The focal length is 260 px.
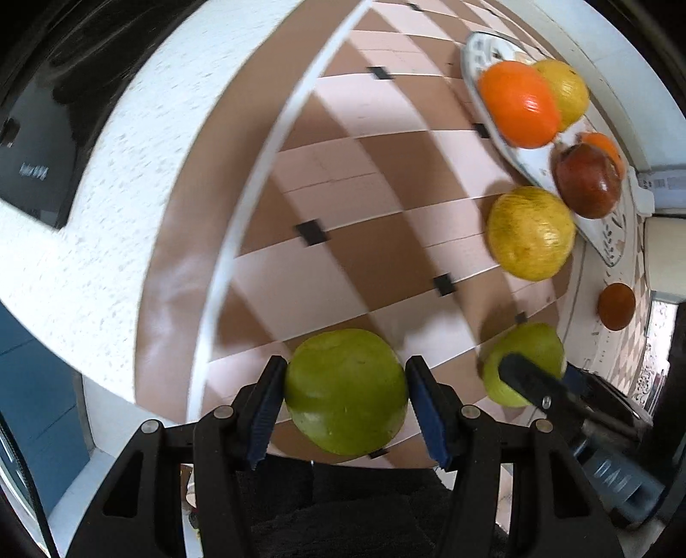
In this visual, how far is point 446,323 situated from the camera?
15.2 cm

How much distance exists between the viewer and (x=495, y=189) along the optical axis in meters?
0.15

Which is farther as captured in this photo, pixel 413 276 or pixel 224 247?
pixel 413 276

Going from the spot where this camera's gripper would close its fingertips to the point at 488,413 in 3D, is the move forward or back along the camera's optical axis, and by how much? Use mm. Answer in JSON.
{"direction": "forward", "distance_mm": 42}

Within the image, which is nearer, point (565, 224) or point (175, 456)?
point (175, 456)

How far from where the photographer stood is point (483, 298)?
15.5 centimetres

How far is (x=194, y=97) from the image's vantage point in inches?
4.05

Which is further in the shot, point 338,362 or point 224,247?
point 224,247

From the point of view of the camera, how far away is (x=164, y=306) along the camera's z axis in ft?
0.39

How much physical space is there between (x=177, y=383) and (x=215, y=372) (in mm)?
28

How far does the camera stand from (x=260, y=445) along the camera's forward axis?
73 mm

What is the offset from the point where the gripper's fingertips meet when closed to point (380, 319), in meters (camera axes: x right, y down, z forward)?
(0.019, -0.020, 0.012)

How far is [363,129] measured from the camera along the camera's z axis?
4.96 inches

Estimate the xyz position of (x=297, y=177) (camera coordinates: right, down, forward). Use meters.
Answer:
(-0.024, -0.058, 0.123)

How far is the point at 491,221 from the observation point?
13.2cm

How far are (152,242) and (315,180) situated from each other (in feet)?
0.31

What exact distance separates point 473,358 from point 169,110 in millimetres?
251

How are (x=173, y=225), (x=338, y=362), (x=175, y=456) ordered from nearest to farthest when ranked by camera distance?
(x=175, y=456)
(x=338, y=362)
(x=173, y=225)

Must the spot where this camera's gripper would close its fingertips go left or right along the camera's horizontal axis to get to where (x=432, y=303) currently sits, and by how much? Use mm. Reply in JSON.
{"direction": "right", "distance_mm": 51}

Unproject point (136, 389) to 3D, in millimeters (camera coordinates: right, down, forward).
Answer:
(-131, 62, 118)

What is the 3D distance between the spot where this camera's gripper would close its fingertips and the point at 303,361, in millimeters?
39

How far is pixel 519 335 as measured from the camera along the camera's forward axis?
128mm

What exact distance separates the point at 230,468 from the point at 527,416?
0.26 m

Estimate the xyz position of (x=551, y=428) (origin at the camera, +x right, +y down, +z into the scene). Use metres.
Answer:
(0.066, 0.044, 0.056)

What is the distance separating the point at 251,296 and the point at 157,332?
0.06 meters

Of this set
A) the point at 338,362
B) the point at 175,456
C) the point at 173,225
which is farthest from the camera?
the point at 173,225

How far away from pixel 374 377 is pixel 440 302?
0.08m
